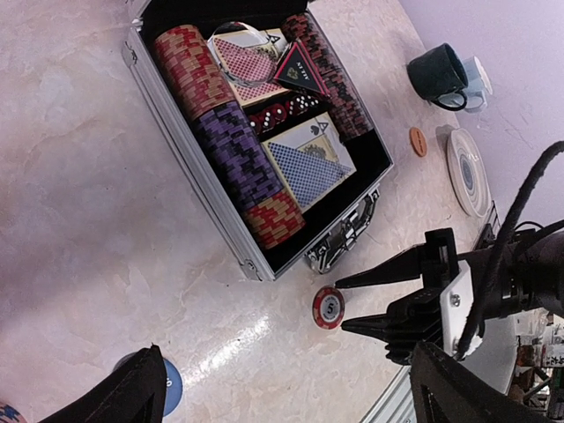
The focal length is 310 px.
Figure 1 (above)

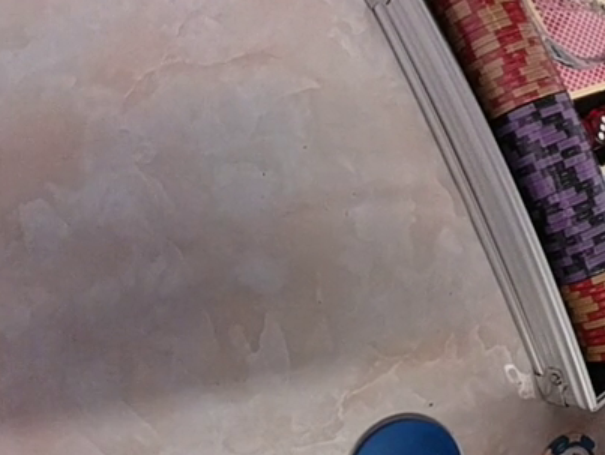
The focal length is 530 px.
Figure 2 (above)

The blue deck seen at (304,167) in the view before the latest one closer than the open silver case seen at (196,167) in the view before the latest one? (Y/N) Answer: N
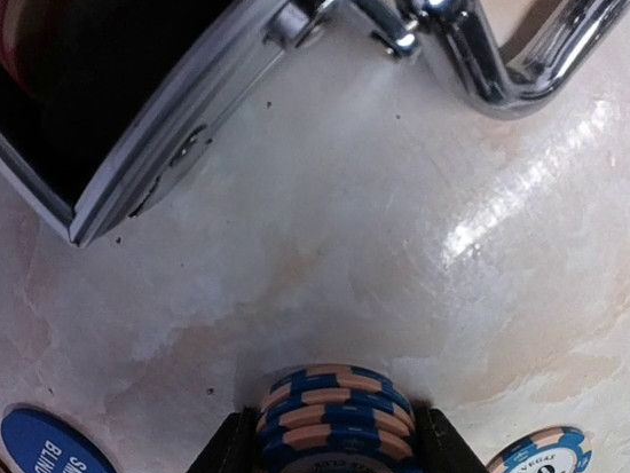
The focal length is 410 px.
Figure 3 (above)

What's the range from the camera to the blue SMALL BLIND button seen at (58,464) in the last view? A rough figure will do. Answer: Roughly 10 centimeters
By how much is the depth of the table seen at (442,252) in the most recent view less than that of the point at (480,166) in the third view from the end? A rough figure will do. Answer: 52 centimeters
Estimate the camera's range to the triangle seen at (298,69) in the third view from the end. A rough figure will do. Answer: Roughly 26 centimeters
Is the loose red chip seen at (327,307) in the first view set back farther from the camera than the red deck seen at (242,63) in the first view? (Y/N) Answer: Y
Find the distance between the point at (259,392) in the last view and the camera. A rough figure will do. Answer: Roughly 9 centimeters
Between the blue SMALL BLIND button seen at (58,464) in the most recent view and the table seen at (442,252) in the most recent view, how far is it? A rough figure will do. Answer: Roughly 14 centimeters
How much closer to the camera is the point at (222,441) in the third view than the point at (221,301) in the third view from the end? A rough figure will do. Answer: 14 centimeters
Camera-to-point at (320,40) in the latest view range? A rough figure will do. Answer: Roughly 7 centimeters
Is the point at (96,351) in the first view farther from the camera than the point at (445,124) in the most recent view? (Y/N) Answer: Y
